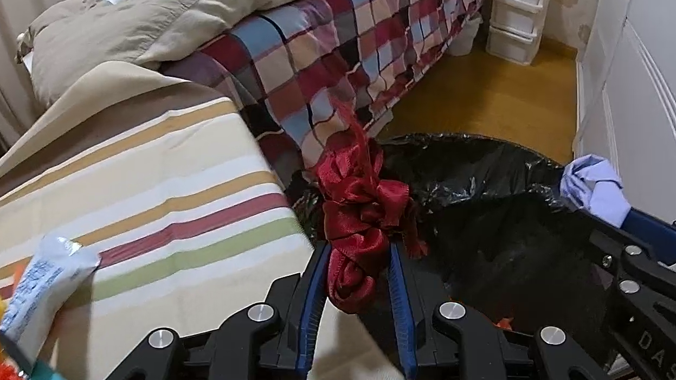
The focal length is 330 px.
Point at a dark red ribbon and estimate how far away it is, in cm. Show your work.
Location: (365, 207)
Endpoints: (323, 211), (411, 201)
Apparent size = √((411 - 323)² + (211 - 201)²) = 89 px
Actual size ≈ 3.2 cm
Depth = focal length × actual size / apparent size = 330 × 3.2 / 89 = 11.9 cm
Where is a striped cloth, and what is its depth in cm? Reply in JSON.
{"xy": [142, 166], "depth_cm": 20.0}
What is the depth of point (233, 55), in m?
0.40
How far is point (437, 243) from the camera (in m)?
0.33
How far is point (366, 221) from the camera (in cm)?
11.5
